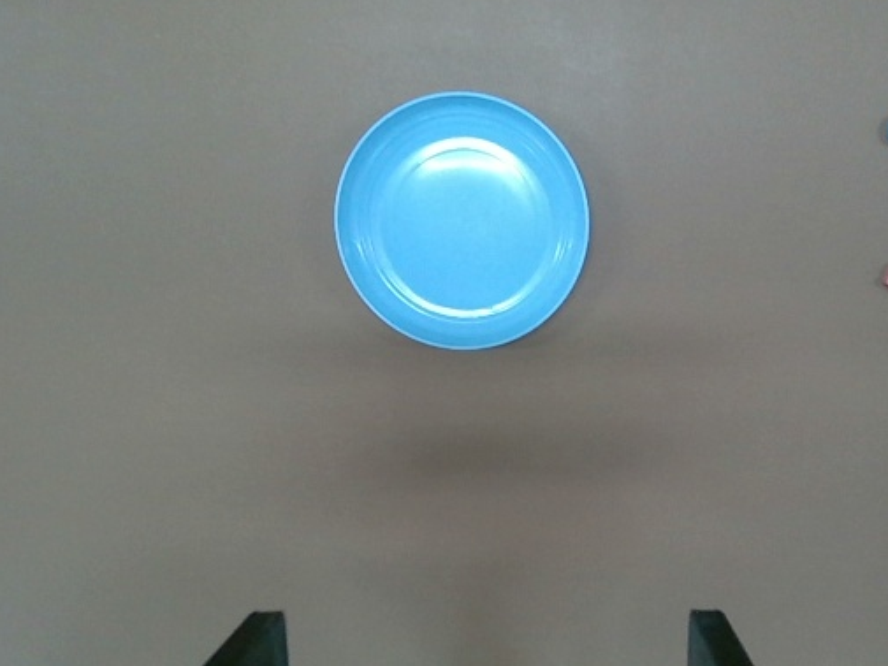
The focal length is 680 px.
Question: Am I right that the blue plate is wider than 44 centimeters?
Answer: no

